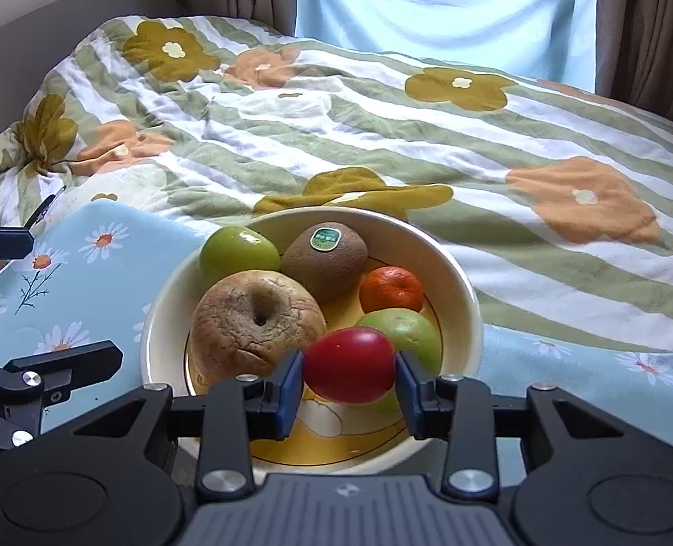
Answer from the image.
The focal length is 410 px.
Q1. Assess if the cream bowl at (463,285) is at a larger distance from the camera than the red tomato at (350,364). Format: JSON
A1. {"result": true}

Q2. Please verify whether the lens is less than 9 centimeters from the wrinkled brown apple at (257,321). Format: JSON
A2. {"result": false}

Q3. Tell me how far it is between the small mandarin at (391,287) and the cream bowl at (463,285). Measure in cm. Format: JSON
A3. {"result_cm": 4.4}

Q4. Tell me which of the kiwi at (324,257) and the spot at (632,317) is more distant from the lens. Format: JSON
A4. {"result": "spot at (632,317)"}

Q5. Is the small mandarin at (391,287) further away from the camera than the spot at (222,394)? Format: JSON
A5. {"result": true}

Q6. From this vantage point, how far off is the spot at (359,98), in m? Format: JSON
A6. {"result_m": 0.930}

